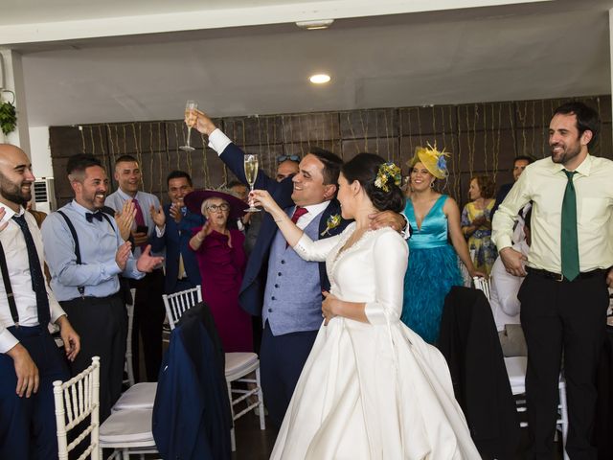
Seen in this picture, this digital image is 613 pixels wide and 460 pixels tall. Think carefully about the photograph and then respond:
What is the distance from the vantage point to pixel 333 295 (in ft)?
7.52

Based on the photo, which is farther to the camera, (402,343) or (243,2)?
(243,2)

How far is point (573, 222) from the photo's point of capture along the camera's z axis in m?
2.87

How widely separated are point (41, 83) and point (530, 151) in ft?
20.4

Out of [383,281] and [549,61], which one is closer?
[383,281]

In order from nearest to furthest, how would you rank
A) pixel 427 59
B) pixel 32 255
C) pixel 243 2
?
1. pixel 32 255
2. pixel 243 2
3. pixel 427 59

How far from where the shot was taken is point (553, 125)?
115 inches

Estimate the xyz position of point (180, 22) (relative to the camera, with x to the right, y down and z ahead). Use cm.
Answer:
(-87, -144, 398)

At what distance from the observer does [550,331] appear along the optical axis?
2916 mm

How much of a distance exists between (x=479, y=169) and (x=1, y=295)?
276 inches

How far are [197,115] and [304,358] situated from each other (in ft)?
4.07

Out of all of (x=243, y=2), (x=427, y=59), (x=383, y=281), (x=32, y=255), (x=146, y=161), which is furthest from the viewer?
(x=146, y=161)

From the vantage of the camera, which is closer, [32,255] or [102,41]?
[32,255]

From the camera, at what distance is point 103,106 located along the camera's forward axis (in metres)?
6.97

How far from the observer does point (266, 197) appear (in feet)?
8.02

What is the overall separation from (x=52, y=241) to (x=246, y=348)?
5.41 ft

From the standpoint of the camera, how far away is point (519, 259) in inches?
118

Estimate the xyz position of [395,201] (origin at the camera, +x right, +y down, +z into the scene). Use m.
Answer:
(0.35, -0.11, 2.30)

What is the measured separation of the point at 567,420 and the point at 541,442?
19 centimetres

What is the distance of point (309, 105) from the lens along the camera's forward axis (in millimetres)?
7664

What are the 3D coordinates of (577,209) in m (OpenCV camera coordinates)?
(1.36, -0.10, 2.89)

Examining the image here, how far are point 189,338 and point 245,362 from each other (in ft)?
3.98

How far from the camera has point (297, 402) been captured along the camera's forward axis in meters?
2.19
